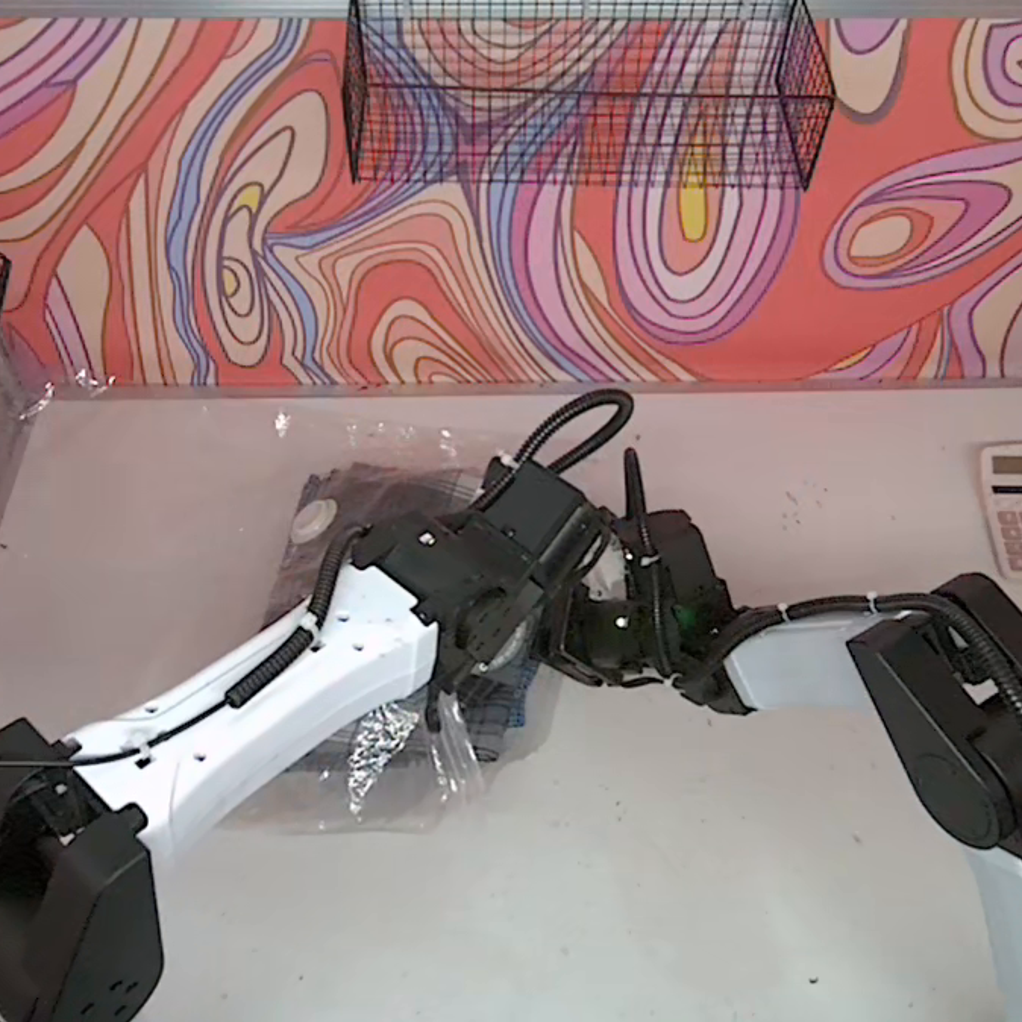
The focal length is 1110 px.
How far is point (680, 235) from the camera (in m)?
1.121
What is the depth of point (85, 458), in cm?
119.5
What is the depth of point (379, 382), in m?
1.252
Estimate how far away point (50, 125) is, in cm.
102.0
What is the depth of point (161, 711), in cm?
49.1
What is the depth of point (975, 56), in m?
0.978
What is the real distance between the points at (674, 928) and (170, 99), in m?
0.830
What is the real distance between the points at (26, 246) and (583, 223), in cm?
55.8
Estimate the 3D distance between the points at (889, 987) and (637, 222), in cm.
71.8
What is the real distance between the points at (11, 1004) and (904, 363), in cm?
109.4
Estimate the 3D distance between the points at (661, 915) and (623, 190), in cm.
66.6
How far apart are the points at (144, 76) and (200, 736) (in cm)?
71.9
